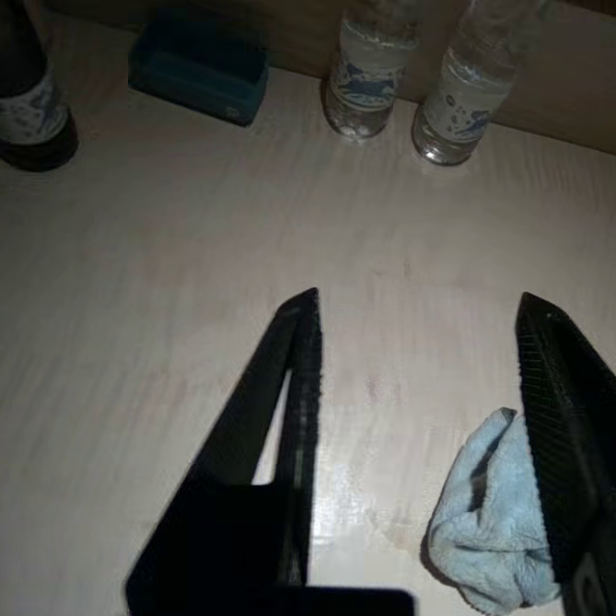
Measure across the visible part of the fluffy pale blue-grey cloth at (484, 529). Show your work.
Physical size ≈ 12.9 cm
Endpoints: (466, 442), (502, 614)
Apparent size = √((502 - 466)² + (614 - 442)²) = 176 px
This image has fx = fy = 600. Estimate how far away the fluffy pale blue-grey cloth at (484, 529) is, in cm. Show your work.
Distance from the camera = focal length × physical size / apparent size = 600 × 12.9 / 176 = 44.0 cm
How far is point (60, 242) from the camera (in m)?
0.478
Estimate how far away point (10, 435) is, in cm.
42.3
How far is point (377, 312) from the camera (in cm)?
51.0
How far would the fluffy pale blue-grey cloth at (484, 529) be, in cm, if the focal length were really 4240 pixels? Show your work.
Distance from the camera = focal length × physical size / apparent size = 4240 × 12.9 / 176 = 310.8 cm
